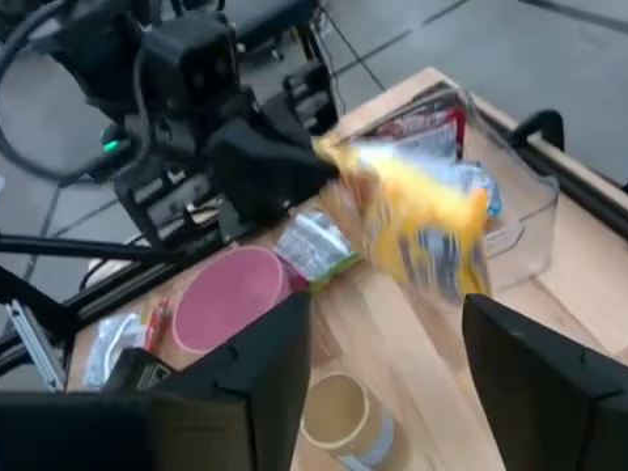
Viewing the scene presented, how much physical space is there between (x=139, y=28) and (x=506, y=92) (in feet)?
6.787

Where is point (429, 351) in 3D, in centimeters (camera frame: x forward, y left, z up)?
(43.2, -12.1, -12.0)

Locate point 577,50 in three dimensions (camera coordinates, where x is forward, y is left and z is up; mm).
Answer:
(1966, -1293, 910)

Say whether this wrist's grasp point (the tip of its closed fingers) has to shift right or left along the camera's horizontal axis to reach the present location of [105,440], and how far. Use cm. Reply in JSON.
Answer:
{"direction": "left", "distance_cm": 3.7}

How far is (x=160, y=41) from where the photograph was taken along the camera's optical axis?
265 mm

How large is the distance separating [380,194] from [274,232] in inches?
17.97

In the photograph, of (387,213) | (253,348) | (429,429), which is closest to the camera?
(253,348)

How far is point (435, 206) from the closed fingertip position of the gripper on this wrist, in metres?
0.110

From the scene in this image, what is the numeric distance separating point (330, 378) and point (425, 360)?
0.447ft

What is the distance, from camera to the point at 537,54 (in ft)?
6.842

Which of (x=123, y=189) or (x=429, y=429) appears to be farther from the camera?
(x=429, y=429)

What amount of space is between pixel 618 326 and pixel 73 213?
10.792 ft

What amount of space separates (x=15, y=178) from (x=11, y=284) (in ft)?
13.350

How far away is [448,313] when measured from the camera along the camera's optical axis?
1.478ft

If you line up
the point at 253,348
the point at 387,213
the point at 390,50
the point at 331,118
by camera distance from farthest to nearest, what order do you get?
the point at 390,50, the point at 331,118, the point at 387,213, the point at 253,348

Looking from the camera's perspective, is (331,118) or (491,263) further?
(491,263)

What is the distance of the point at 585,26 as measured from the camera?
2067mm

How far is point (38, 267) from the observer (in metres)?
2.827

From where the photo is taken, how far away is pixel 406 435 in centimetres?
38.9

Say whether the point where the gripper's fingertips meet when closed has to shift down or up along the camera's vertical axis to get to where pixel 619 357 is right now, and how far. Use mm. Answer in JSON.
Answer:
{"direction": "down", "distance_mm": 88}

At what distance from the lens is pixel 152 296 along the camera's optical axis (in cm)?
70.8

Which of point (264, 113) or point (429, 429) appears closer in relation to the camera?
point (264, 113)

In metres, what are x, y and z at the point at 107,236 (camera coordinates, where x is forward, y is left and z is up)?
(2.616, 1.209, -0.004)

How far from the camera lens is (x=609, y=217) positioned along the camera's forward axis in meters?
0.423

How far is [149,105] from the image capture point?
0.312 metres

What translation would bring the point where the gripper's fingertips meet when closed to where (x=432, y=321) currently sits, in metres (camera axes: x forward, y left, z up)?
(0.345, -0.109, -0.074)

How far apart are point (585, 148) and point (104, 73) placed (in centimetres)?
174.7
